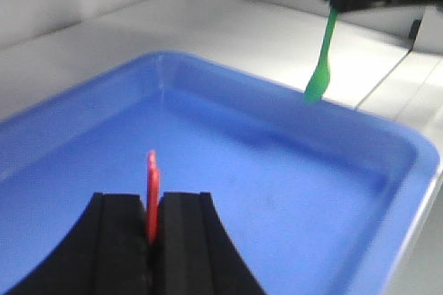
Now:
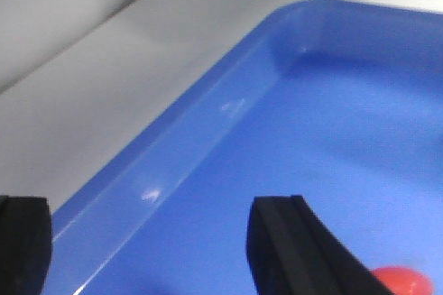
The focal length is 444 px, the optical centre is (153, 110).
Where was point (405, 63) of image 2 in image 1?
[222, 99]
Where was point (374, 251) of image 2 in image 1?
hidden
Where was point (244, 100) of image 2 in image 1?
[111, 105]
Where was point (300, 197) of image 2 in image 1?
on the gripper
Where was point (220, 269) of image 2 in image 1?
[63, 202]
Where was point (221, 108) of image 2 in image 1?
[93, 106]
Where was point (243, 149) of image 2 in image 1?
[102, 136]
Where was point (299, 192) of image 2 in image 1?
[130, 164]
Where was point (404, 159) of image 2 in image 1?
[201, 152]
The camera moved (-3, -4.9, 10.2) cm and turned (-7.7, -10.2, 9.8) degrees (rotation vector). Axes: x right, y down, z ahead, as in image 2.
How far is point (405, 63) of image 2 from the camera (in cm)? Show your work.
Match in image 1: (222, 99)
Lens distortion: small
Corrected for the turn = (222, 99) rotated by (7.7, 10.2, -9.8) degrees = (299, 18)
Parallax in x = 299 − 405 = -106 px
Pixels from centre = 299 − 153 = 146 px
Depth = (focal length × move right − pixels from centre × move ahead) / parallax = (444 × (-3) − 146 × 10.2) / (-106) = (-1332 − 1489.2) / (-106) = -2821.2 / (-106) = 26.6 cm
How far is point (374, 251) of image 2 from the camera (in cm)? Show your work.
Match in image 1: hidden, so can't triangulate
Depth by eye ≈ 19.9 cm
